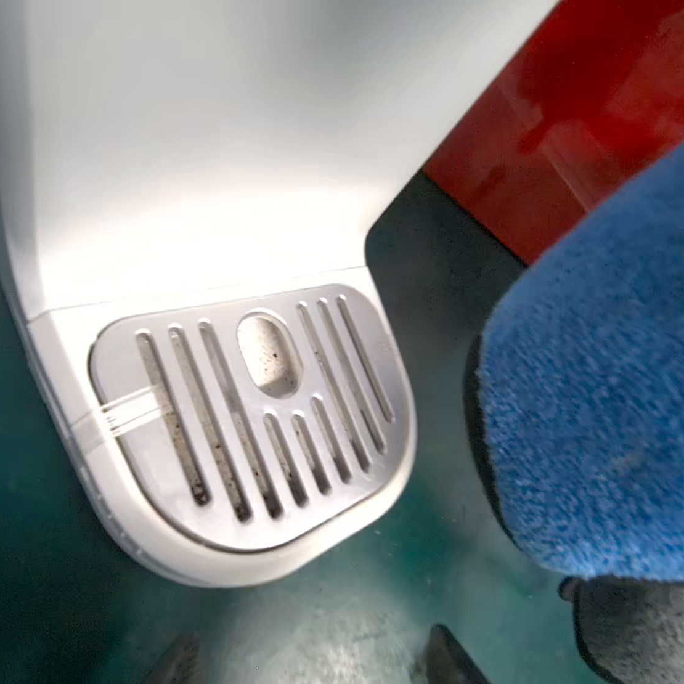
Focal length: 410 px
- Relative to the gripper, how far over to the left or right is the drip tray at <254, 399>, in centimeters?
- Left 1.7 cm.
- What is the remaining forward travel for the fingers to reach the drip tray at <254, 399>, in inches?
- 1.7 in.
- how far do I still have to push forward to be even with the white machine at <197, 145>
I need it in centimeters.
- 3.8 cm.
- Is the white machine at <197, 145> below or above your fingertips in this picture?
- Above.
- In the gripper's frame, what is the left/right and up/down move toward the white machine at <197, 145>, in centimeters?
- Left 2.5 cm; up 9.0 cm.
